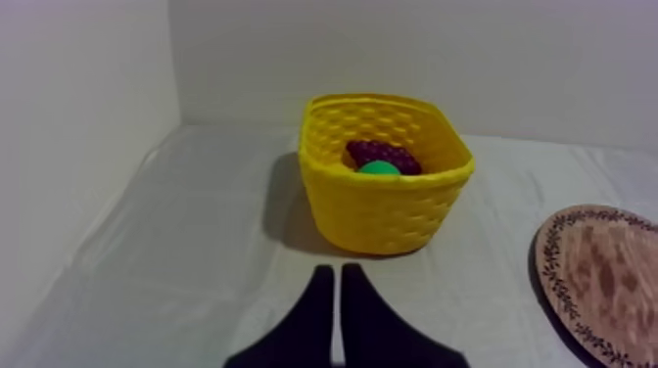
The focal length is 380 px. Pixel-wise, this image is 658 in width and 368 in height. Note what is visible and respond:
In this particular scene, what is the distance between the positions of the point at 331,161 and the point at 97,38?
0.389 m

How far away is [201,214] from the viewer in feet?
1.608

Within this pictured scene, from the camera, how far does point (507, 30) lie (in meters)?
0.574

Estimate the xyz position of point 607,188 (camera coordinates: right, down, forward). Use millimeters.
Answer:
(477, 2, 520)

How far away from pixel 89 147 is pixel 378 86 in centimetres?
48.5

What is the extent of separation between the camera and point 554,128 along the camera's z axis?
0.651 metres

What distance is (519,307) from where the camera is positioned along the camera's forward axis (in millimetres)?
344

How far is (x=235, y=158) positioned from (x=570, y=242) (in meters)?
0.516

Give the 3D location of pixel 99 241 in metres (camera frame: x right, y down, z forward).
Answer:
(-0.310, 0.073, 0.441)

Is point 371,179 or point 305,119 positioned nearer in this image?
point 371,179

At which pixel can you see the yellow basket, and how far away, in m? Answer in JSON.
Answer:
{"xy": [385, 214], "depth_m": 0.370}

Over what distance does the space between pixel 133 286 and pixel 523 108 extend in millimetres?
700

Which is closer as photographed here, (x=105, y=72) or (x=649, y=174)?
(x=105, y=72)

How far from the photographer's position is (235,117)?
2.338ft

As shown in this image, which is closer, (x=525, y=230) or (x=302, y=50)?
(x=525, y=230)

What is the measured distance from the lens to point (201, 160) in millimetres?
611

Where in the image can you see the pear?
(378, 168)

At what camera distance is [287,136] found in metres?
0.665

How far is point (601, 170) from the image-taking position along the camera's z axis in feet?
1.854
